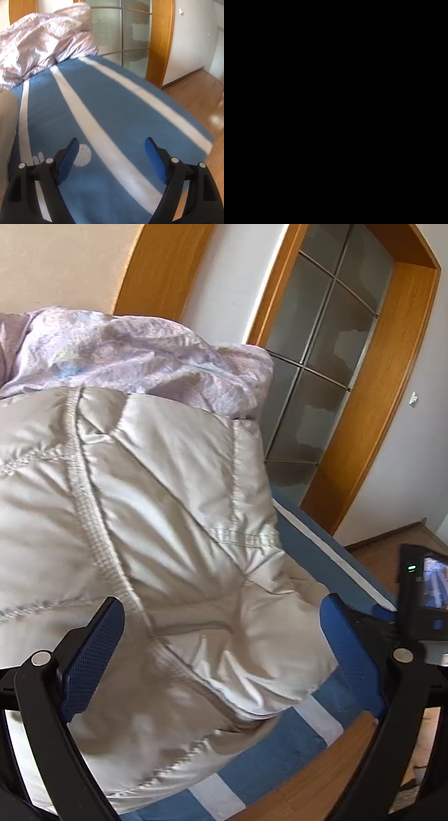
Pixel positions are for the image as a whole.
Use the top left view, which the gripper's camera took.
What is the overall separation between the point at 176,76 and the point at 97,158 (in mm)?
1690

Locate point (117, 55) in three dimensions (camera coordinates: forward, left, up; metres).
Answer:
(1.005, -0.059, 0.600)

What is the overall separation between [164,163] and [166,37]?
1.25 meters

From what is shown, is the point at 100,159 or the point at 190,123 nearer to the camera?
the point at 100,159

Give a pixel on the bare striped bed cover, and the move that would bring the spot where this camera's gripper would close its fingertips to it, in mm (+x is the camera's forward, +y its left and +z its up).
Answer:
[116, 107], offset (62, -6, 46)

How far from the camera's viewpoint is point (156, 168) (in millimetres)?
76

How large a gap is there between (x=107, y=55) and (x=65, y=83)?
857mm

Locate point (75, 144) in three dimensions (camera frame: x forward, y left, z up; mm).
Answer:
(103, 38, -35)

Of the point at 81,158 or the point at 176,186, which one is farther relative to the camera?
the point at 81,158

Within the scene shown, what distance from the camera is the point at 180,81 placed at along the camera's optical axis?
4.835 ft

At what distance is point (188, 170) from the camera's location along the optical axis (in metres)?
0.06

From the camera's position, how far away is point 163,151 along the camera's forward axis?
8.3 centimetres

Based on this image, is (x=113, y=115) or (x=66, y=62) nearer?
(x=113, y=115)

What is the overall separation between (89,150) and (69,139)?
0.04 metres

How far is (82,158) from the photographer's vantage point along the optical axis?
129 mm

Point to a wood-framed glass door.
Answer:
(130, 34)

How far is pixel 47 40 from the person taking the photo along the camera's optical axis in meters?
0.29

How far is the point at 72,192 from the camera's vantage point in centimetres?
9.7

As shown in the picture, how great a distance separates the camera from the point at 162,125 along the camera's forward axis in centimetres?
15.9
